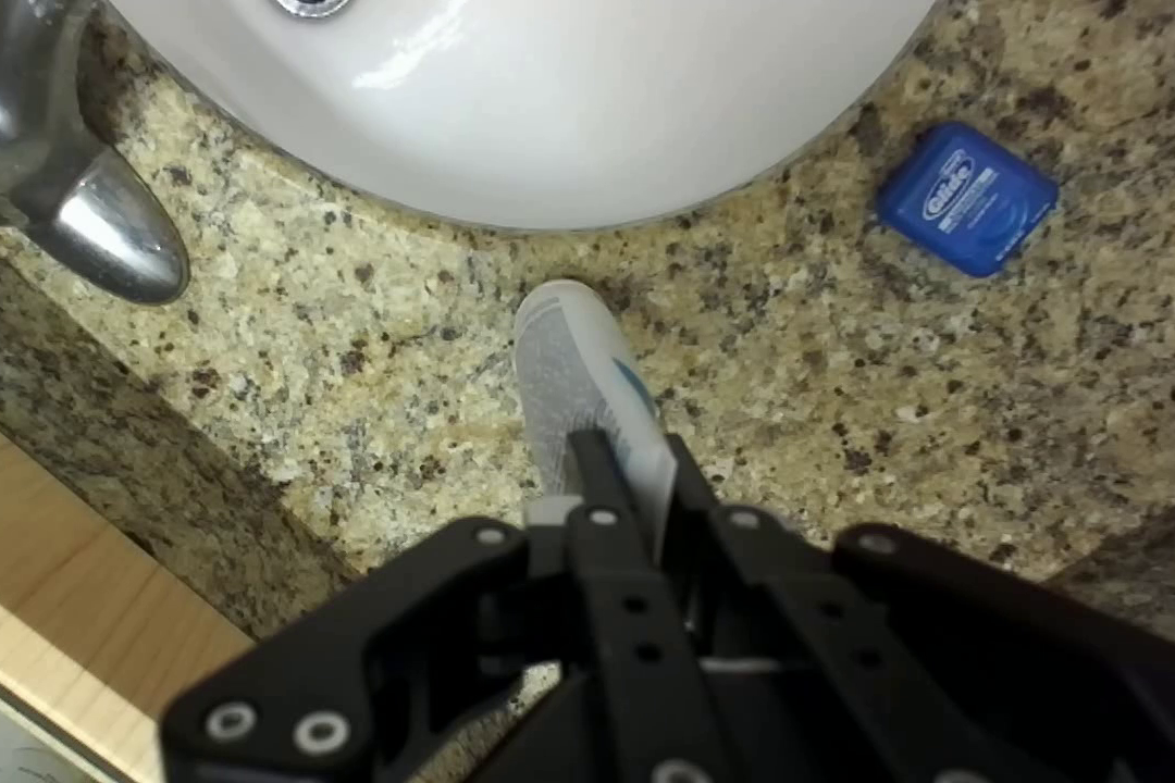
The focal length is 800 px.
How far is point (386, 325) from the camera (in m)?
0.340
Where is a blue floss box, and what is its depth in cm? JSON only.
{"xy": [966, 199], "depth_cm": 28.4}
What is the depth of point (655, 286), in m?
0.325
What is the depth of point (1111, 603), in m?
0.334
